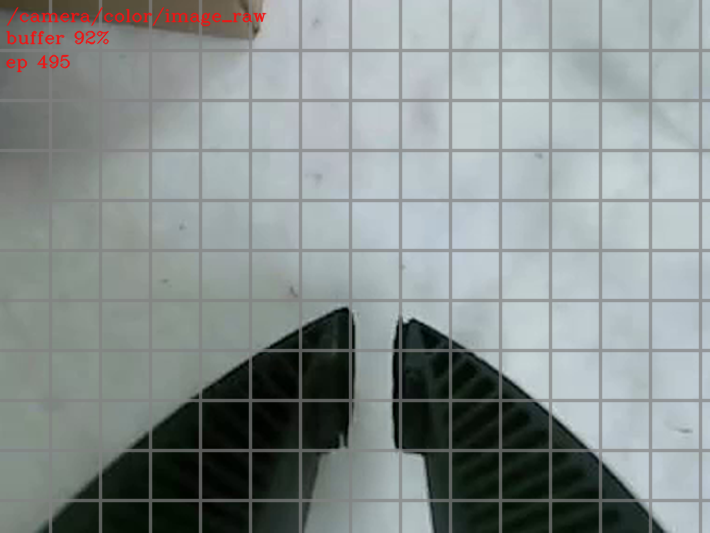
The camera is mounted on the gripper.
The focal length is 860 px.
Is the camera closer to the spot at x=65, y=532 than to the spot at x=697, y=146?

Yes.

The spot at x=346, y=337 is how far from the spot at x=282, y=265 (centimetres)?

Straight line: 2.4 cm.

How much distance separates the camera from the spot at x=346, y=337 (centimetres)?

Looks like 12.9 cm.

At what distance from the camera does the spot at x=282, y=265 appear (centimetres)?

The spot at x=282, y=265 sits about 14.8 cm away.

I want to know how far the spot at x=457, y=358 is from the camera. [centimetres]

About 12.4 cm.

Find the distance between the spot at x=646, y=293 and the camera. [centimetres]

About 14.6 cm.

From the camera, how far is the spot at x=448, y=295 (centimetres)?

Around 14.7 cm.

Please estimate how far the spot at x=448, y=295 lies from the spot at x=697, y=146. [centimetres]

Around 5.1 cm.

